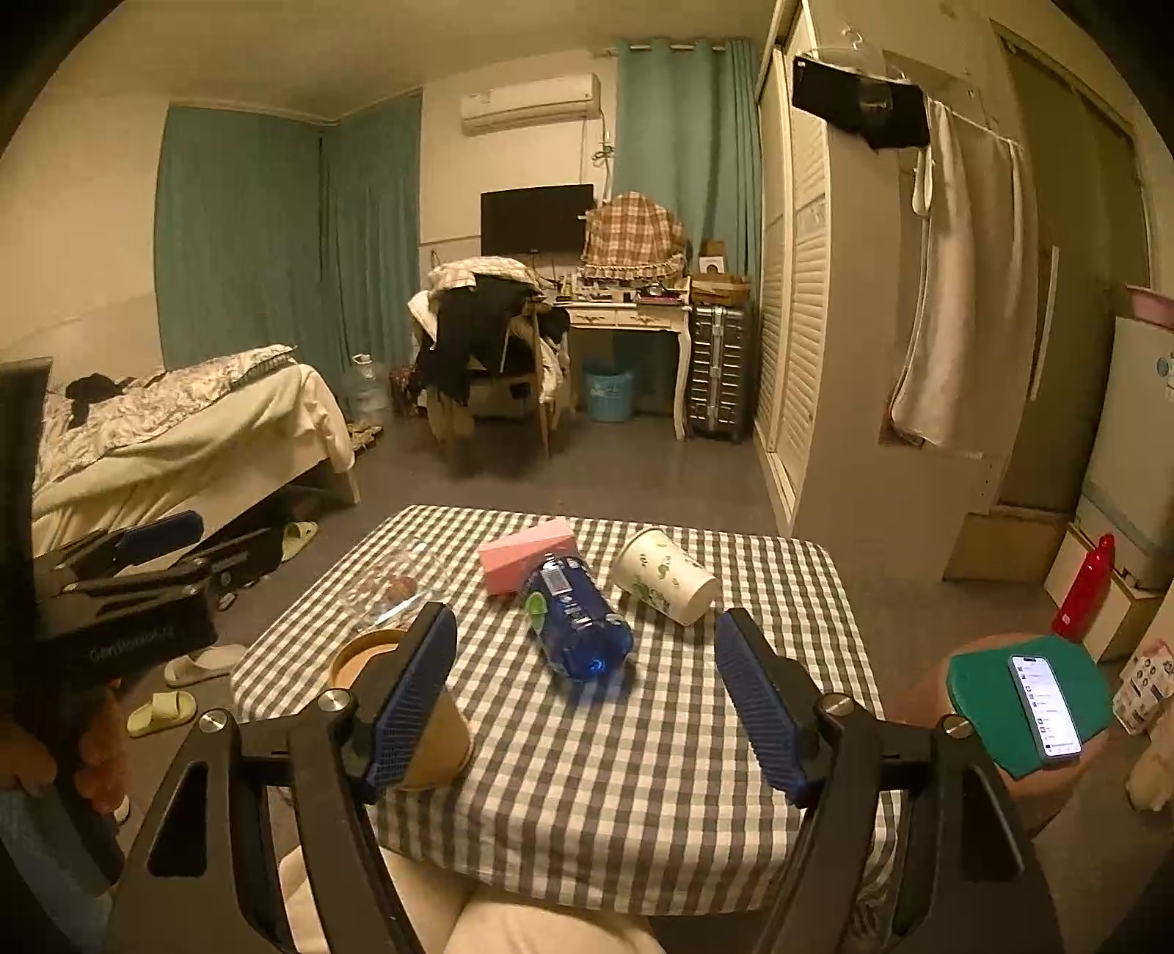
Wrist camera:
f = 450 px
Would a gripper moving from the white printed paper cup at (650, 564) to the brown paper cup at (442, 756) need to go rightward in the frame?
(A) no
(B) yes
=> (A)
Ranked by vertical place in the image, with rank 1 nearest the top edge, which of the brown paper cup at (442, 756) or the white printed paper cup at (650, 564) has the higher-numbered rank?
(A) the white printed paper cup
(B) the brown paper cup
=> (B)
